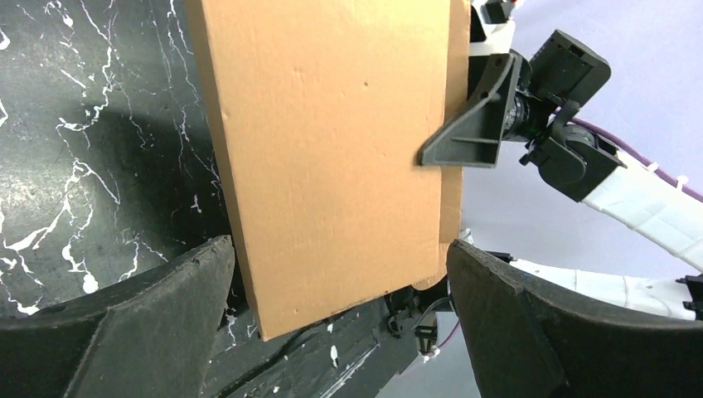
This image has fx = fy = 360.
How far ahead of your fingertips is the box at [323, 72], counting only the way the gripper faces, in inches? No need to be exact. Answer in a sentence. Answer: Measured along the approach axis, the fingertips are short of the box at [323, 72] by 5 inches.
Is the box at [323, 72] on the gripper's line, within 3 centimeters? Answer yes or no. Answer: Yes.
